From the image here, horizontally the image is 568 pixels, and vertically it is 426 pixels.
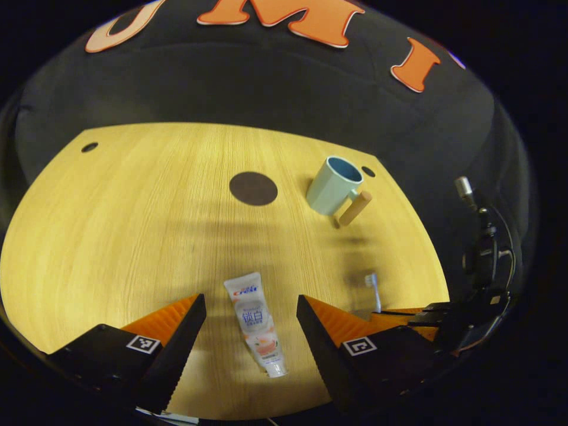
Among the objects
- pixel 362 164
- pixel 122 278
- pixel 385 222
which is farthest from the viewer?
pixel 362 164

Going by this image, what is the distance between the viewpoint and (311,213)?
36.8 cm

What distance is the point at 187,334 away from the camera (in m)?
0.087

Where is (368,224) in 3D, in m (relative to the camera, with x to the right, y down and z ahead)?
(0.197, 0.029, 0.406)

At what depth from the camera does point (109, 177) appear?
261 millimetres

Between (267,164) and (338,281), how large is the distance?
0.318 metres

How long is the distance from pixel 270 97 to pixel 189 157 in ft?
0.993

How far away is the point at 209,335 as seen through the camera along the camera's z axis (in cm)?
17.6

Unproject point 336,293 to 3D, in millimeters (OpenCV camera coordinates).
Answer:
(89, 144, 272)

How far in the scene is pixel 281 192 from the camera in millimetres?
378

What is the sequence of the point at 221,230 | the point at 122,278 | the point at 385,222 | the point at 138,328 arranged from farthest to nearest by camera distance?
1. the point at 385,222
2. the point at 221,230
3. the point at 122,278
4. the point at 138,328

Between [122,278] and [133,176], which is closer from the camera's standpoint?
[122,278]

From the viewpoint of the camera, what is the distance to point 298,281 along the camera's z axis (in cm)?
26.7

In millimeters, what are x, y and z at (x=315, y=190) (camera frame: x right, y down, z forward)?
(61, -48, 358)

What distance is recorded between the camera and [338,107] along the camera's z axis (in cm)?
49.2

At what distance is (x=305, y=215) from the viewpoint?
35.8 centimetres

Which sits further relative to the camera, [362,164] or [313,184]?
[362,164]

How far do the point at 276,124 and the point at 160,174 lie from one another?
1.284 ft

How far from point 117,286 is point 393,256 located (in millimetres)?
515

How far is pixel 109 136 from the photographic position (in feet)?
1.110

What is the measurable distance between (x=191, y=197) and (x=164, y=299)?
19.7 centimetres

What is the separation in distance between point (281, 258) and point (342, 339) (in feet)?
0.671

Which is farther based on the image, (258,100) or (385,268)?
(258,100)
